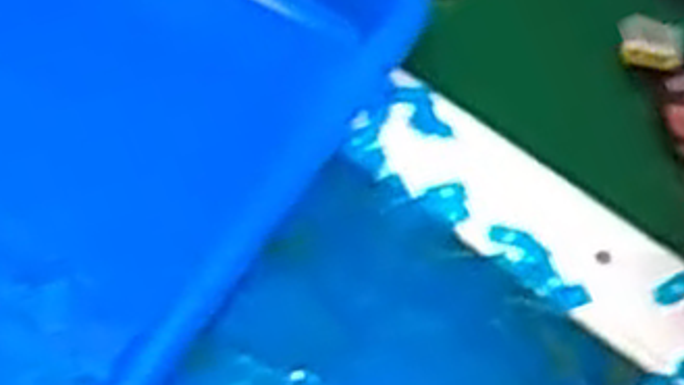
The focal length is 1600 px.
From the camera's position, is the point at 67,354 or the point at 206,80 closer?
the point at 67,354

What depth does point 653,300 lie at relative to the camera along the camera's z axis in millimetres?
498

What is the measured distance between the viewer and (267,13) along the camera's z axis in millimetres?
525

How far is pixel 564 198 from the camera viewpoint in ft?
1.691

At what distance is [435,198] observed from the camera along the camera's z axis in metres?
0.512

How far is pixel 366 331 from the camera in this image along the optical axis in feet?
1.579

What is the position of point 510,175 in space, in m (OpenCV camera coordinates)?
(0.054, -0.005, 0.520)

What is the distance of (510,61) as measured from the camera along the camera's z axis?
559mm

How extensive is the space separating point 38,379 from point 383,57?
15.5 cm

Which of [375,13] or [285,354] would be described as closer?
[285,354]

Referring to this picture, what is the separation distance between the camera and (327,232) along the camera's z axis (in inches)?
19.57

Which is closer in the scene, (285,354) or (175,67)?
(285,354)

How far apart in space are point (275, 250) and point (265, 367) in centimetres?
4.0

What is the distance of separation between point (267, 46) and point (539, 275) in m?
0.115

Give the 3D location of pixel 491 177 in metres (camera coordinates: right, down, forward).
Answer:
(0.048, -0.005, 0.519)

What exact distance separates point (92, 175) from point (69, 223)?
20 millimetres

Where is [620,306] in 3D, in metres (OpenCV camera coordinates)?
(0.086, 0.035, 0.497)

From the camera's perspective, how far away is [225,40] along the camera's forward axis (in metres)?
0.522

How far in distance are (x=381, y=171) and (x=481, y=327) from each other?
0.064 m

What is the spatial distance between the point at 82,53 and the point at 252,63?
0.057m

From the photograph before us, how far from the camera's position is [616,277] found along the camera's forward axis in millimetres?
502
